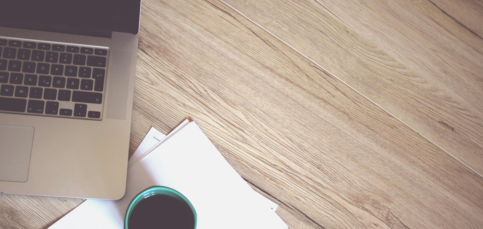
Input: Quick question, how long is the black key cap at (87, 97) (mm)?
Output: 39
